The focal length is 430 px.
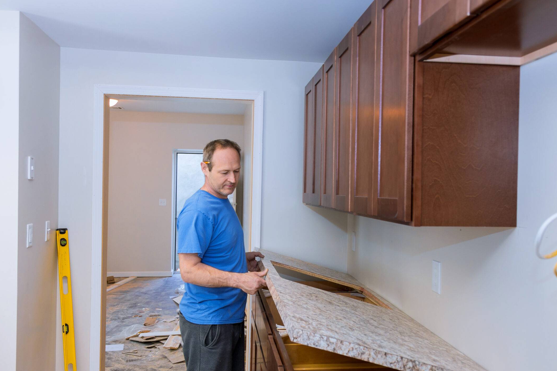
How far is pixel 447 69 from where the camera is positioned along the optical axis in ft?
3.87

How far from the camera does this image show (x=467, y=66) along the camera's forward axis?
3.87ft

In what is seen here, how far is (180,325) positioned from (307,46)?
6.02ft

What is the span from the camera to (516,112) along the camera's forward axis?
48.0 inches

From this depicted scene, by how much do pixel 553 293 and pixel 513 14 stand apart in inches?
27.6

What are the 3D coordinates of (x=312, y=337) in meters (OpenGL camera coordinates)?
(0.09, -0.43, -1.20)

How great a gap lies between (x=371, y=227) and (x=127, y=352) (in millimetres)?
2698

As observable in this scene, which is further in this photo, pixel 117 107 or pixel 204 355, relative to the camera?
pixel 117 107

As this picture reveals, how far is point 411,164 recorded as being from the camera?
3.90 feet

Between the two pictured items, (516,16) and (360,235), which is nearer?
(516,16)

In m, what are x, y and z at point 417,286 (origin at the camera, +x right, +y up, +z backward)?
(0.62, -0.45, -1.90)

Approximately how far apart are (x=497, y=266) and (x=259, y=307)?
1449 mm

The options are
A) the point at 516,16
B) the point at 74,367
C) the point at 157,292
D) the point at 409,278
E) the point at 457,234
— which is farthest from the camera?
the point at 157,292

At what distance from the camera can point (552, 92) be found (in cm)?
110

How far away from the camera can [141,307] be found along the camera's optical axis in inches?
211

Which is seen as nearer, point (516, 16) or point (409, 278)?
point (516, 16)

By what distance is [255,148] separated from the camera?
3066mm

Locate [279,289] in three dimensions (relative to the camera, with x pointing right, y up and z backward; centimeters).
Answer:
(1, -42, -173)

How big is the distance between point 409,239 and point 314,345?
99 cm

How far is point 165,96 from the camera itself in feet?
9.80

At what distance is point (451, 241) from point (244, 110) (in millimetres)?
4900

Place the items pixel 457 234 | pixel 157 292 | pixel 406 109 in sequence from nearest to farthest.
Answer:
pixel 406 109 < pixel 457 234 < pixel 157 292

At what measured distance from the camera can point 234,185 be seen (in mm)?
2163
